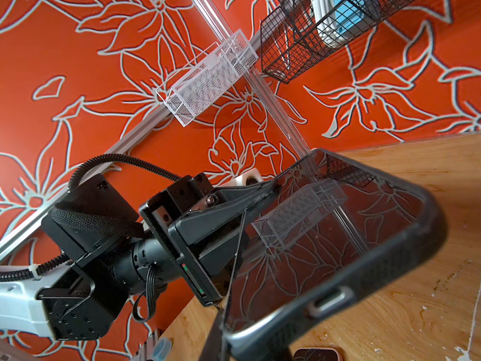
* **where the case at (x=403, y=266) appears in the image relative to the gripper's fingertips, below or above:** above
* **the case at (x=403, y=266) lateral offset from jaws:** right by 3.8cm
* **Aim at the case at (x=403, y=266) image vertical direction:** up
